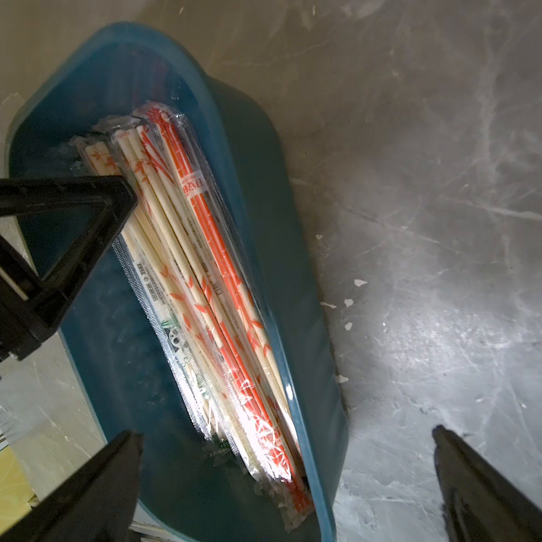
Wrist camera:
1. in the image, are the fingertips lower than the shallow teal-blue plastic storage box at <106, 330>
Yes.
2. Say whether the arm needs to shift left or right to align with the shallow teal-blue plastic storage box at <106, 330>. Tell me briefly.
Hmm, left.
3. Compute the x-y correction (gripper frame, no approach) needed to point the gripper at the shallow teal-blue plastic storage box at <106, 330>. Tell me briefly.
Shift 0.122 meters left and 0.044 meters down.
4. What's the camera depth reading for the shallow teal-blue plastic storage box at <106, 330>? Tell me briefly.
It's 0.217 meters away.
